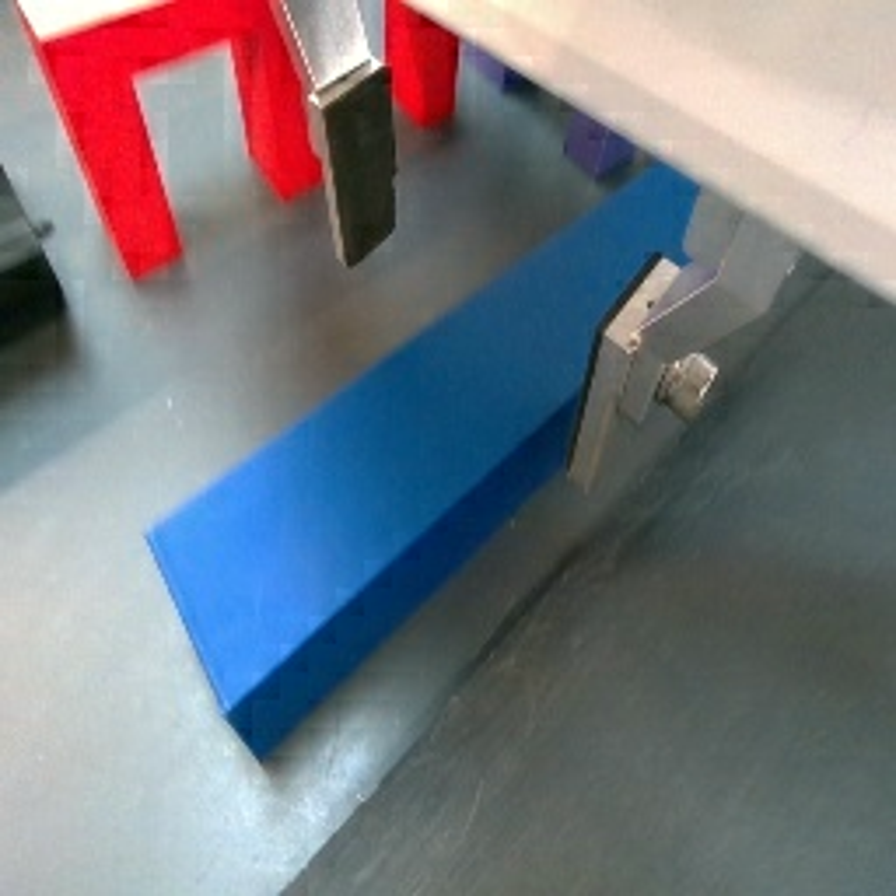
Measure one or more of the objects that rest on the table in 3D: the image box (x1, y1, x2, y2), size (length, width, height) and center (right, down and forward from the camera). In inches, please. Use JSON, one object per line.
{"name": "blue rectangular block", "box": [147, 168, 696, 756], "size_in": [7.2, 1.5, 1.5], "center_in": [0.5, -0.3, 6.5]}

